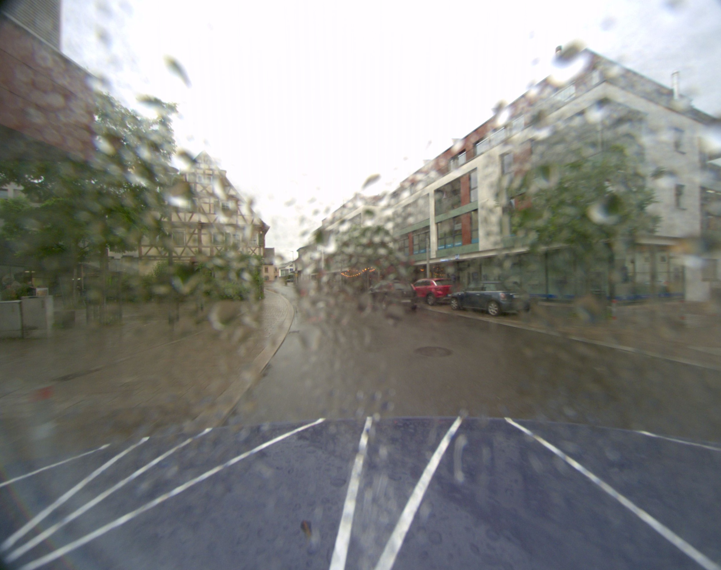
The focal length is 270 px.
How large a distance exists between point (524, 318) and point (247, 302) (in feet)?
59.7

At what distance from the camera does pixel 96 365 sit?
5621 millimetres

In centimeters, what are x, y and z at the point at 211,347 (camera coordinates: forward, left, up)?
(695, 375, -157)

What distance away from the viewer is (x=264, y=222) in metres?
26.2

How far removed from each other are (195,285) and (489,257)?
2080 centimetres

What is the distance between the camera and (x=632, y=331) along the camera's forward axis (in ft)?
25.8

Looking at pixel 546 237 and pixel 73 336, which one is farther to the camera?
pixel 546 237

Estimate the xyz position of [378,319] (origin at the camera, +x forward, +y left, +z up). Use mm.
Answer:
(10739, -769, -1361)

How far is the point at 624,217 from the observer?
26.7 feet

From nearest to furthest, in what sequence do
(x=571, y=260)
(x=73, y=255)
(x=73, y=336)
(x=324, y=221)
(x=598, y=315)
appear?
(x=73, y=336), (x=598, y=315), (x=571, y=260), (x=73, y=255), (x=324, y=221)

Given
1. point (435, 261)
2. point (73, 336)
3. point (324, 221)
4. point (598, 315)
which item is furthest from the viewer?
point (324, 221)

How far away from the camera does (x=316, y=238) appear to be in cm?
4727

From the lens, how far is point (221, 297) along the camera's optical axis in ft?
67.0

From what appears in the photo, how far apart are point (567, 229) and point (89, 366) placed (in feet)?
45.0

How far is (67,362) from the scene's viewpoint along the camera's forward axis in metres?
5.81

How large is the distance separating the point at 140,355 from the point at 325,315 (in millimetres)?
6993

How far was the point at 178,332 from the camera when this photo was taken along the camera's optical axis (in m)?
8.90

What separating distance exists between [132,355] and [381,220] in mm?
26302

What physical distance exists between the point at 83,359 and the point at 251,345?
129 inches

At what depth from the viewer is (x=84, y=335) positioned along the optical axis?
837 centimetres

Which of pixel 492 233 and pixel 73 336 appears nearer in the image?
pixel 73 336

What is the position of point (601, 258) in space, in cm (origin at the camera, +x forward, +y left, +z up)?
(1302, -1218, 132)
